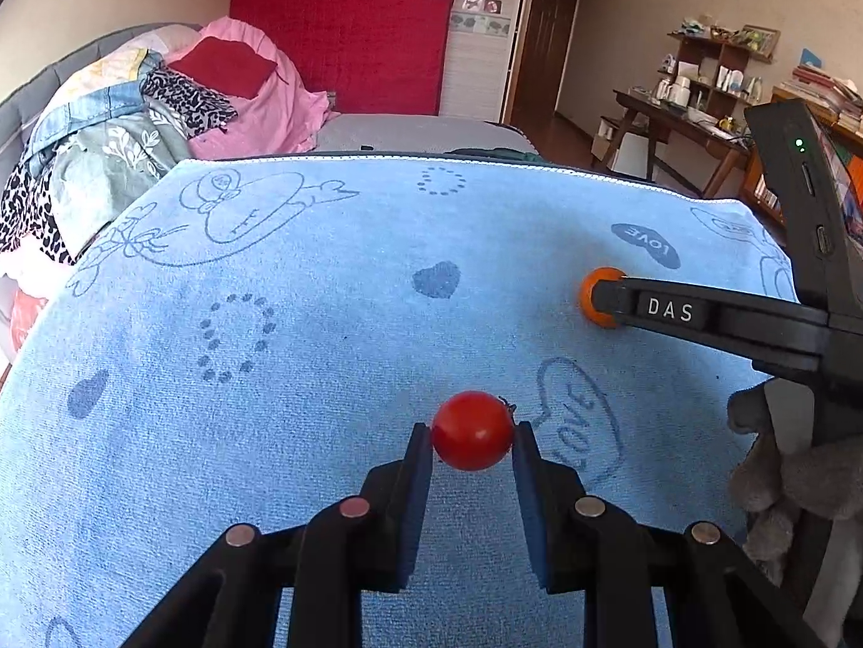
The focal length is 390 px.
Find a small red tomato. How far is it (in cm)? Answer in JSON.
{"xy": [473, 431], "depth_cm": 11.6}
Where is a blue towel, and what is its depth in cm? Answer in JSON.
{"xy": [326, 324], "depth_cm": 20.7}
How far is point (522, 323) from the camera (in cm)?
23.4
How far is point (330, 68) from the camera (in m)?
2.212
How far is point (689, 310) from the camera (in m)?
0.121
